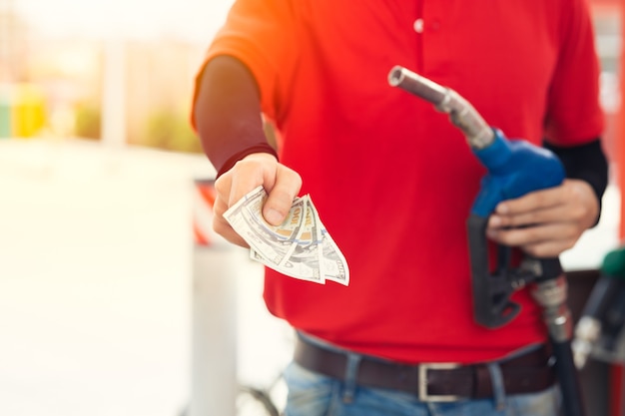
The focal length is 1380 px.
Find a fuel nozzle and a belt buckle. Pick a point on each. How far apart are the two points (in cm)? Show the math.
Fuel nozzle: at (445, 105), depth ≈ 156.1 cm
Belt buckle: at (424, 382), depth ≈ 176.6 cm
Offset across the image ≈ 34.0 cm
Depth offset = 176.6 − 156.1 = 20.5 cm
Total distance = √(offset across the image² + depth offset²) = √(34.0² + 20.5²) = 39.7 cm
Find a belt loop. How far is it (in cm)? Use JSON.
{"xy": [350, 376], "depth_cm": 177.2}
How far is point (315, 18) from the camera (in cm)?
169.8
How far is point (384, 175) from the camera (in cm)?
168.8
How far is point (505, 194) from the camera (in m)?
1.759
